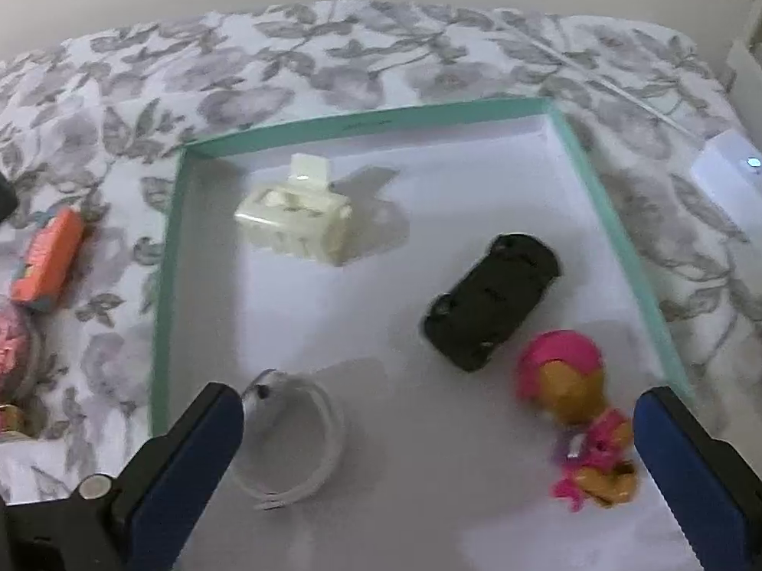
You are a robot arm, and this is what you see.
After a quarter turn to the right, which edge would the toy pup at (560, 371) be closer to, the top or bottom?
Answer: bottom
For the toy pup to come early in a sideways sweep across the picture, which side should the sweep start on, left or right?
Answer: right
